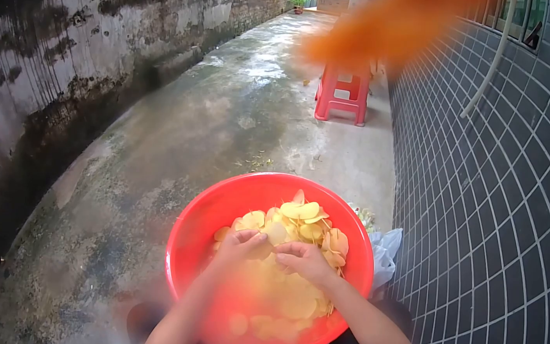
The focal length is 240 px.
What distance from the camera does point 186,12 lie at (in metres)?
2.057

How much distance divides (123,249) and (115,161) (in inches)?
26.78

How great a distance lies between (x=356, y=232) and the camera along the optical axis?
62.8 centimetres

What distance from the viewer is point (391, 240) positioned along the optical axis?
92.0cm

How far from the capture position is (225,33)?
305.1 centimetres

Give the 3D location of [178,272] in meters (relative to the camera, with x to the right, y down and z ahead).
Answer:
(-0.234, 0.247, 0.516)

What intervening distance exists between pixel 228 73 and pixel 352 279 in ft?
7.573

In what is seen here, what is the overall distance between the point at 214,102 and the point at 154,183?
0.913 meters

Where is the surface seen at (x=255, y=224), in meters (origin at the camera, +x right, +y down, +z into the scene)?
(-0.059, 0.159, 0.708)

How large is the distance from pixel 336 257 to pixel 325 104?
4.288 ft

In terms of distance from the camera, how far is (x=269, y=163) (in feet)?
4.601

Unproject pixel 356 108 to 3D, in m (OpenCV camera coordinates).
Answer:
(0.618, -0.479, 1.682)

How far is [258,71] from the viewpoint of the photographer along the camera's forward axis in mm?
2407

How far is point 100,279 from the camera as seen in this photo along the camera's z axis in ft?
2.528

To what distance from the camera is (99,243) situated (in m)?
0.901

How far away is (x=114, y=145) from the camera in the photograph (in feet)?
4.651

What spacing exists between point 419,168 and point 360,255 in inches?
25.35

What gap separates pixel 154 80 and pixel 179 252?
1920 millimetres
